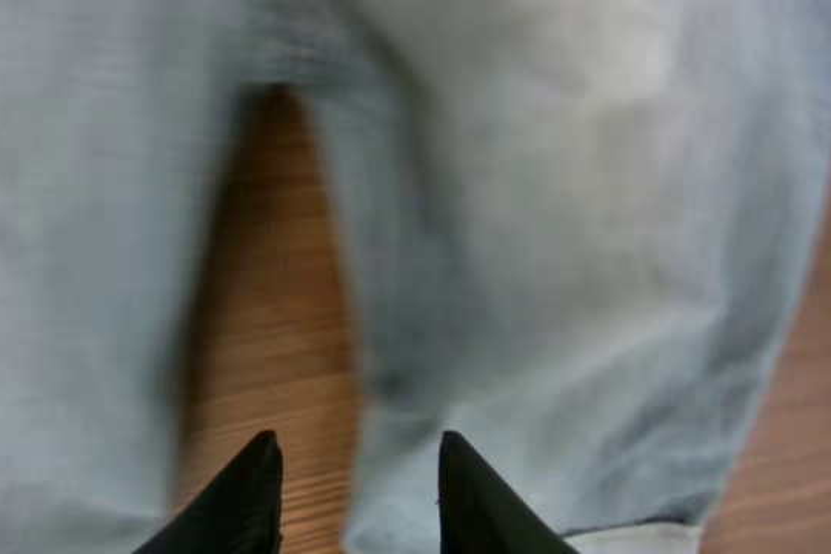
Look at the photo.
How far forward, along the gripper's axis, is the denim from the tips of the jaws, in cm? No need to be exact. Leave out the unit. 13
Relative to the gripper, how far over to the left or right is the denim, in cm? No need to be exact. right: 9
